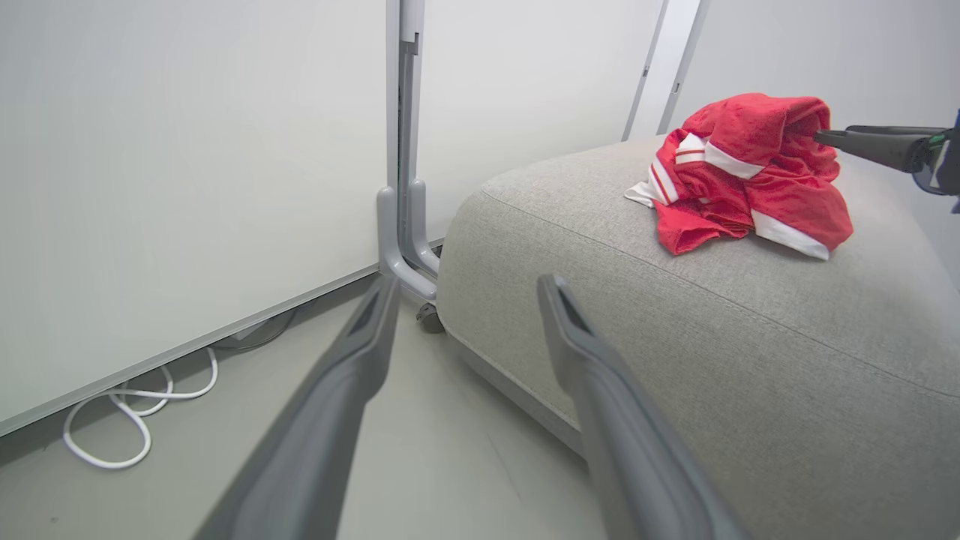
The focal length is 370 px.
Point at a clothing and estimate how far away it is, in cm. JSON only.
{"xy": [741, 173], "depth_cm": 34.0}
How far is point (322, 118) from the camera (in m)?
0.550
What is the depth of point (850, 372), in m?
0.258
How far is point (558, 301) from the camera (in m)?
0.089
